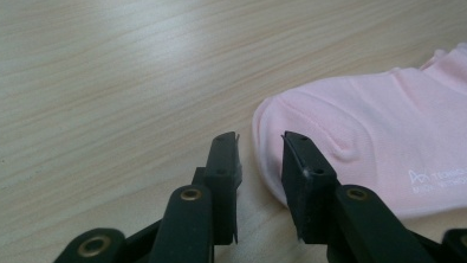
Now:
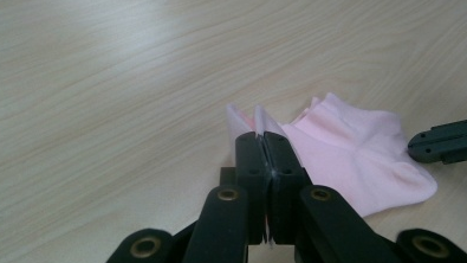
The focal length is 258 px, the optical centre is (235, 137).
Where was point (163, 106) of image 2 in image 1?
[237, 58]
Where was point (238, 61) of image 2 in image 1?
[320, 17]
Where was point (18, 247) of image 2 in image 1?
[58, 208]
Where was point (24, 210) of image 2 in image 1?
[68, 164]
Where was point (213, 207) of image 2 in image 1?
on the gripper
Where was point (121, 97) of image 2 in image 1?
[186, 46]
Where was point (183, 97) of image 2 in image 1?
[260, 50]
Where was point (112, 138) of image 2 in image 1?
[177, 88]
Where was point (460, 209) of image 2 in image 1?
out of view
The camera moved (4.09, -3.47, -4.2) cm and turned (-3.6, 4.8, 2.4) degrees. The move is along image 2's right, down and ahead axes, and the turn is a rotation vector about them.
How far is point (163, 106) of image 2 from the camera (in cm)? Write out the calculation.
Match in image 1: (237, 58)
Lens distortion: small
With the camera's turn undone = (237, 58) rotated by (3.6, -4.8, -2.4) degrees = (211, 40)
Parallax in y = 40 − 106 = -66 px
Pixels from centre = 40 − 137 = -97 px
Depth = (focal length × move down − pixels from centre × move ahead) ÷ parallax = (258 × (-3.47) − (-97) × (-4.2)) ÷ (-66) = (-895.26 − 407.4) ÷ (-66) = -1302.66 ÷ (-66) = 19.7 cm
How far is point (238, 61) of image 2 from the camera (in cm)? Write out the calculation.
Match in image 1: (320, 17)
Lens distortion: small
With the camera's turn undone = (320, 17) rotated by (3.6, -4.8, -2.4) degrees = (294, -3)
Parallax in y = -3 − 61 = -64 px
Pixels from centre = -3 − 137 = -140 px
Depth = (focal length × move down − pixels from centre × move ahead) ÷ parallax = (258 × (-3.47) − (-140) × (-4.2)) ÷ (-64) = (-895.26 − 588) ÷ (-64) = -1483.26 ÷ (-64) = 23.2 cm
